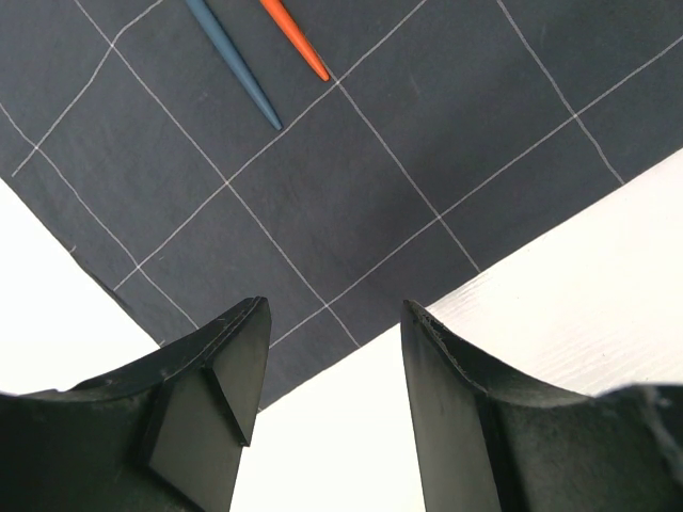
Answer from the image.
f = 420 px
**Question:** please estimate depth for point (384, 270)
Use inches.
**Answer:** Close to 9.9 inches.

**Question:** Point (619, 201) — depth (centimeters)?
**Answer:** That's 22.4 centimeters.

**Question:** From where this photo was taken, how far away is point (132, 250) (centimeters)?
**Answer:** About 27.4 centimeters from the camera.

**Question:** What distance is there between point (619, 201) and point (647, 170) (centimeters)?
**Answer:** About 2.0 centimeters, straight-line.

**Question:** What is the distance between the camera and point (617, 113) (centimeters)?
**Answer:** About 21.2 centimeters.

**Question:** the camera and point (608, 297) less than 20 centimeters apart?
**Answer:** No

